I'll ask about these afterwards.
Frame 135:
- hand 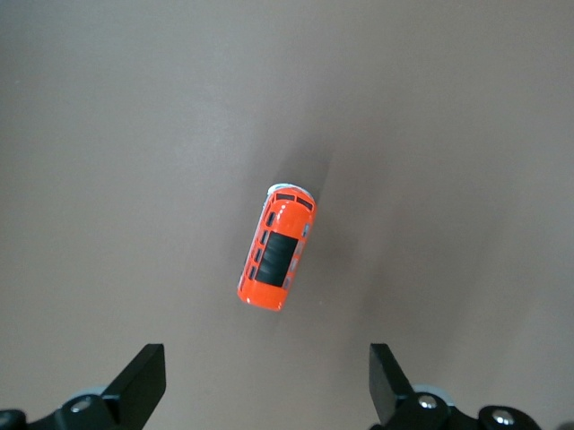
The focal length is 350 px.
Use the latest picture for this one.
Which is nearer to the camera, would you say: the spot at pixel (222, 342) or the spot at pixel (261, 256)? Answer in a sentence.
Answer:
It's the spot at pixel (261, 256).
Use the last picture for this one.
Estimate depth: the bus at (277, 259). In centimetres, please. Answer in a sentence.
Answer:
I'd say 32.6 centimeters.
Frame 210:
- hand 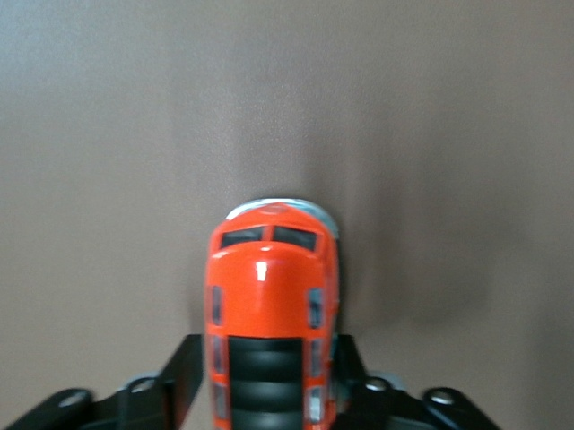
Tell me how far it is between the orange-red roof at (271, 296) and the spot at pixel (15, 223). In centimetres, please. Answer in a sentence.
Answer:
The distance is about 14.9 centimeters.
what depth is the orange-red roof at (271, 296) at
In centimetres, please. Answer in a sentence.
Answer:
That's 11.2 centimeters.
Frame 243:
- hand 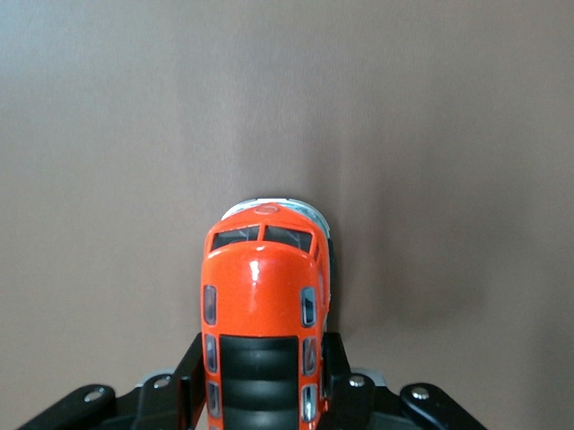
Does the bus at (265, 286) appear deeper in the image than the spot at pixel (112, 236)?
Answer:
no
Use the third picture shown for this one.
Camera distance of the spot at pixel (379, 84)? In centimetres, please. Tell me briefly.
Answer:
About 15.2 centimeters.
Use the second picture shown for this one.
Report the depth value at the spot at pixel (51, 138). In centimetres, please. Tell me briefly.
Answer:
16.7 centimeters, roughly.
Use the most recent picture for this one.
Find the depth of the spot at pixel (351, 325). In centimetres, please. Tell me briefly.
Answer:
About 16.8 centimeters from the camera.
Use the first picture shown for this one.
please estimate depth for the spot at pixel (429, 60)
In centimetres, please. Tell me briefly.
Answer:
Depth: 35.5 centimeters.
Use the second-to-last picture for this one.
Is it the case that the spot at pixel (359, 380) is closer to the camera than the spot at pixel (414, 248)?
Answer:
yes
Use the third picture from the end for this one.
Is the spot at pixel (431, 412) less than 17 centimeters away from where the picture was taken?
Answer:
yes
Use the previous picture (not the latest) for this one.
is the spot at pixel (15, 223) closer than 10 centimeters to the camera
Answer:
no
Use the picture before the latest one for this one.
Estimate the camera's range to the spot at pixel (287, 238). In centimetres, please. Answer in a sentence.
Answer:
I'd say 11.5 centimeters.
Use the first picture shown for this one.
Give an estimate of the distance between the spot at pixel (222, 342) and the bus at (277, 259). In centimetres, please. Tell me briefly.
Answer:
Around 13.8 centimeters.
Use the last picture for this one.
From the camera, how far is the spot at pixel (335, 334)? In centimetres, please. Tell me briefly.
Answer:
Roughly 15.5 centimeters from the viewpoint.
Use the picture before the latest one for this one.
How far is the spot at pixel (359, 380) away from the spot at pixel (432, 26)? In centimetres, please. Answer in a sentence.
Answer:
The distance is about 14.5 centimeters.
